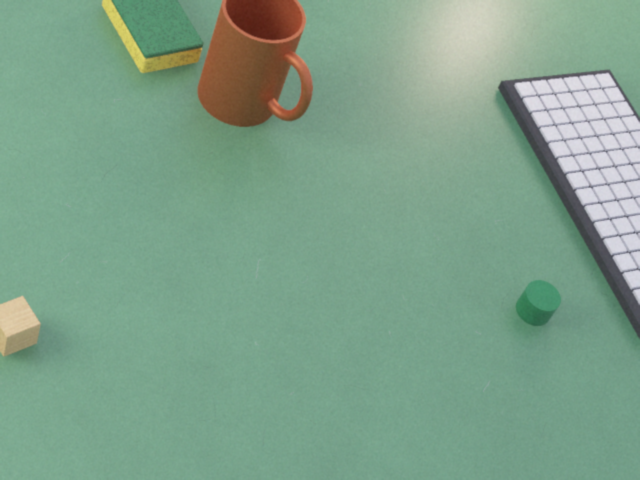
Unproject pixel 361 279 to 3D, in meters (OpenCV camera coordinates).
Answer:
(0.035, 0.033, 1.164)

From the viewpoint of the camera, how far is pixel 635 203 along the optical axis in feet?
4.209

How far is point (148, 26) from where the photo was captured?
1.241m

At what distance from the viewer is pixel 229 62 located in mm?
1177

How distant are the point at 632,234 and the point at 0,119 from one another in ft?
1.868

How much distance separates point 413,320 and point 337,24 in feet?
1.131

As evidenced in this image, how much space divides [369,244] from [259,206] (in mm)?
100

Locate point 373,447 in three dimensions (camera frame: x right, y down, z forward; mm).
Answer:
(41, 160, 1067)

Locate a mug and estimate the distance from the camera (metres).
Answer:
(253,63), 1.169 metres

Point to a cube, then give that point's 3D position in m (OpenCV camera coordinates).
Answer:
(17, 326), at (-0.222, 0.064, 1.015)

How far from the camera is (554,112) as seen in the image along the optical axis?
52.32 inches

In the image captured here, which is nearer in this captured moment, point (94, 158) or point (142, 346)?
point (142, 346)

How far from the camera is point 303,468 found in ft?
3.409

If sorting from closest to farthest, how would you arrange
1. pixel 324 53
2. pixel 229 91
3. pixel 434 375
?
pixel 434 375, pixel 229 91, pixel 324 53

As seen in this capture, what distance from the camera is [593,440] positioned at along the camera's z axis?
1127 millimetres

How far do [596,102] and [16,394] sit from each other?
2.130 feet

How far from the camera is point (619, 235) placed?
1.256 m

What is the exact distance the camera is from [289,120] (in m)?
1.209

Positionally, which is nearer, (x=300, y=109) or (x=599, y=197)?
(x=300, y=109)
